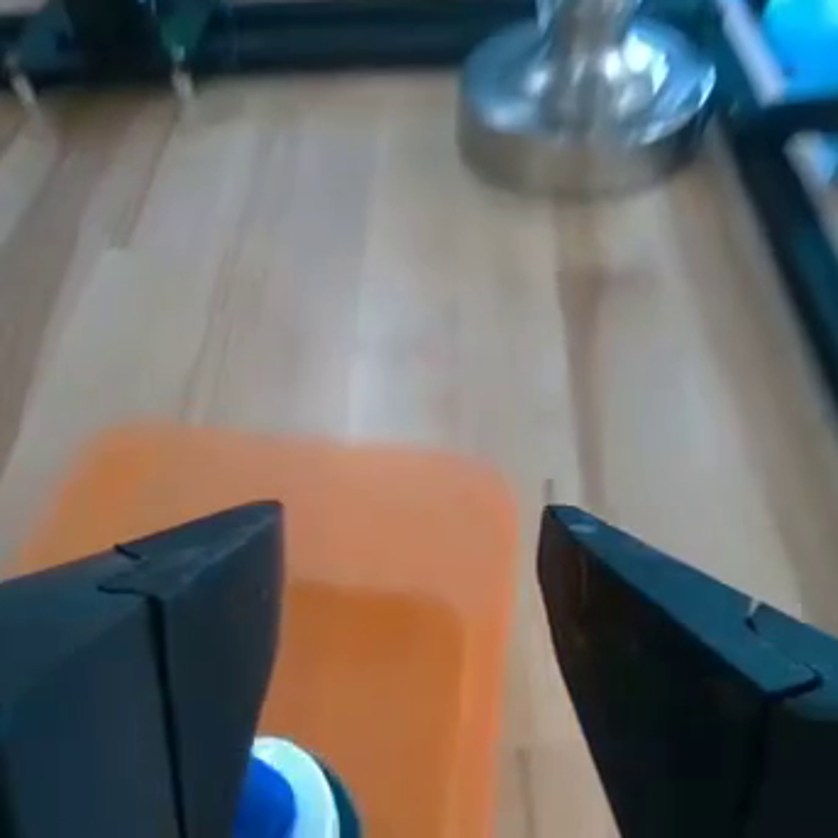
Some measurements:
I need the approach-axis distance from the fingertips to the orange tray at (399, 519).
~15.5 centimeters
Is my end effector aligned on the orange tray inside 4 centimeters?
no
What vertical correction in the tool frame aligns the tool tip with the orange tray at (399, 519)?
8.2 centimeters down
